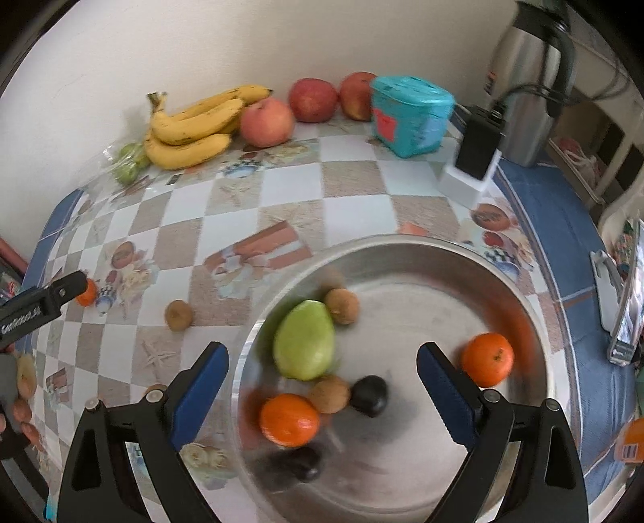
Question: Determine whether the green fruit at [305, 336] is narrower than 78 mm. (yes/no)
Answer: yes

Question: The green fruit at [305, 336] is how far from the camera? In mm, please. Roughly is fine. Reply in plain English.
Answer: The green fruit at [305, 336] has a depth from the camera of 151 mm.

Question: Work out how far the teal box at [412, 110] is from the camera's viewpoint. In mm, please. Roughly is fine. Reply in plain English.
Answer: The range from the camera to the teal box at [412, 110] is 202 mm.

